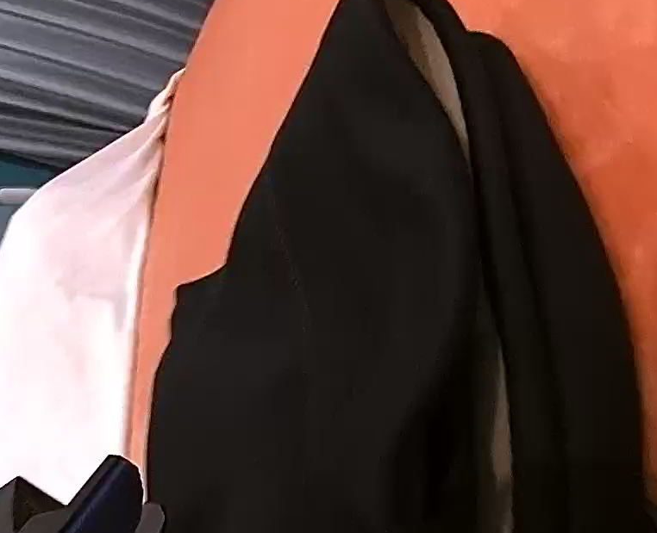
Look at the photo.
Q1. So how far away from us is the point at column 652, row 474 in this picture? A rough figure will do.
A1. Approximately 9 cm.

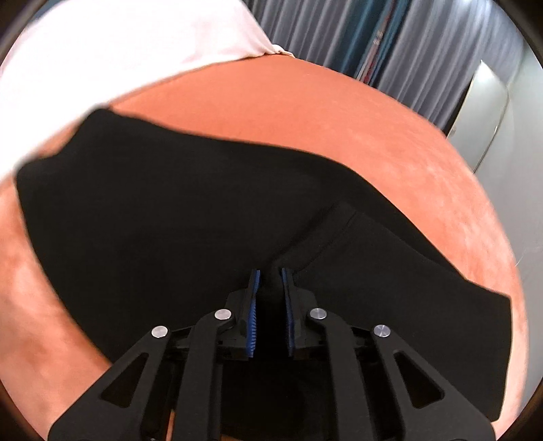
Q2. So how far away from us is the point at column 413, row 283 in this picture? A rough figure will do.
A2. Approximately 14 cm.

